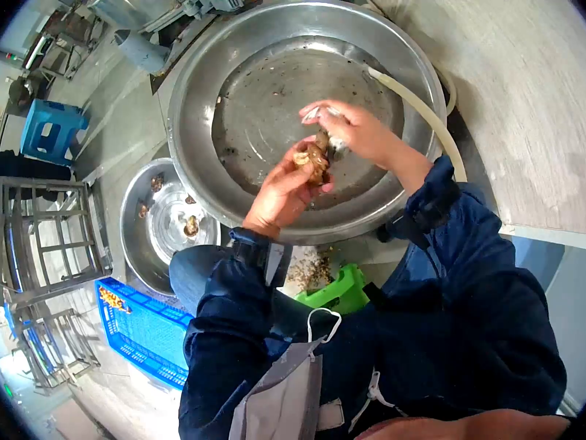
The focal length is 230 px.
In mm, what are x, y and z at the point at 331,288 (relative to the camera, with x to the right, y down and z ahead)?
(126, 230, 722)

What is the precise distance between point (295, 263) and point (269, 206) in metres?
0.547

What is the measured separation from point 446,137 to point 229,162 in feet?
1.989

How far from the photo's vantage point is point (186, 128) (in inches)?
22.16

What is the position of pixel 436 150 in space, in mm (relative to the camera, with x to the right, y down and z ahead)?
(344, -163, 441)

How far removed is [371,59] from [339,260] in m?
0.723

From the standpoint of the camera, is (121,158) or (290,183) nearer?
(290,183)

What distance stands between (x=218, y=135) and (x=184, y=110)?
144mm

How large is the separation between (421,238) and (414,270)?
0.325ft

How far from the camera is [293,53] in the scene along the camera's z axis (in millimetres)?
600

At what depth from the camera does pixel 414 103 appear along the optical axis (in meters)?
0.456

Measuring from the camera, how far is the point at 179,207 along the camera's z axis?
0.857 metres

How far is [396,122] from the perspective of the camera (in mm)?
589

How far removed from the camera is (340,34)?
553 millimetres

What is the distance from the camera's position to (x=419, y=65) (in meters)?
0.438

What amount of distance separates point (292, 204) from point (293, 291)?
0.592 m

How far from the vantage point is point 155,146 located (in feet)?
2.941

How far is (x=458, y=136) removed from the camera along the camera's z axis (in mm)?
740

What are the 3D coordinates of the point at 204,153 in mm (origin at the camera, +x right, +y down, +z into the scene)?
(-260, -193, 605)
